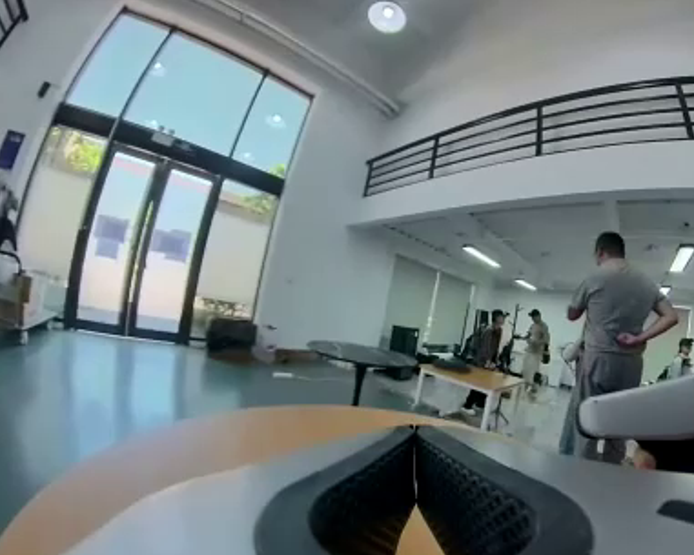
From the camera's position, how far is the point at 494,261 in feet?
13.914

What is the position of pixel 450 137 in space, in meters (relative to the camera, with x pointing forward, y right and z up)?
(3.237, 1.270, 1.859)

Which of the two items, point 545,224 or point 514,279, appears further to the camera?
point 514,279

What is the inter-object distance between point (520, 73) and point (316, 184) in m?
3.146

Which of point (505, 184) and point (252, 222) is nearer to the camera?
point (505, 184)

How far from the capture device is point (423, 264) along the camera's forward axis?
5.538m

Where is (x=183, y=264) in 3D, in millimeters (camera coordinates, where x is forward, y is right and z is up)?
(3486, -2119, 185)

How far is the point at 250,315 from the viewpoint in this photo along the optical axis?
12.979 ft

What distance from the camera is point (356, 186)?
453.2 centimetres

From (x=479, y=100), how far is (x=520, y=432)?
164.70 inches

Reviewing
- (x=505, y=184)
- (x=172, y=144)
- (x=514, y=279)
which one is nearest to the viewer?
(x=505, y=184)

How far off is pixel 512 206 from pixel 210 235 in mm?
3640

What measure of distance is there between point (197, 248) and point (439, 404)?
3.792m

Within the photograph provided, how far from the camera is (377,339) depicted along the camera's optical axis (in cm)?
491.6

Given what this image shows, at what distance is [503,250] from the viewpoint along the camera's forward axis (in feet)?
13.291

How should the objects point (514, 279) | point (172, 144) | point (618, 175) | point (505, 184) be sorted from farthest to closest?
point (514, 279), point (172, 144), point (505, 184), point (618, 175)

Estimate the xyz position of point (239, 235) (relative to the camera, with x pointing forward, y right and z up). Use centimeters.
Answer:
(387.0, -149.4, 58.4)

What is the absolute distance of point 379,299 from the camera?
4.924 meters

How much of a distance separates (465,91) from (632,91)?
213.9 cm

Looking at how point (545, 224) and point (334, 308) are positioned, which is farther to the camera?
point (334, 308)

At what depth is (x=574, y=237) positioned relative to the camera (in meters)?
2.821

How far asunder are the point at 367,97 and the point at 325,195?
6.196 ft

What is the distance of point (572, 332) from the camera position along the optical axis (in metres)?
4.347
